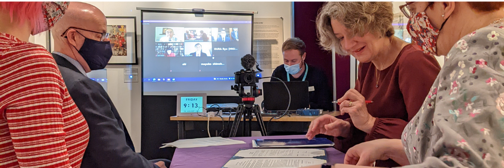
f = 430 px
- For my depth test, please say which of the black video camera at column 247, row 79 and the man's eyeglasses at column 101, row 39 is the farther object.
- The black video camera
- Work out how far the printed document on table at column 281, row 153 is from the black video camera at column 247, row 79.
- 1.17 meters
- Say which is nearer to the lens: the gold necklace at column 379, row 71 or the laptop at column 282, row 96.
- The gold necklace
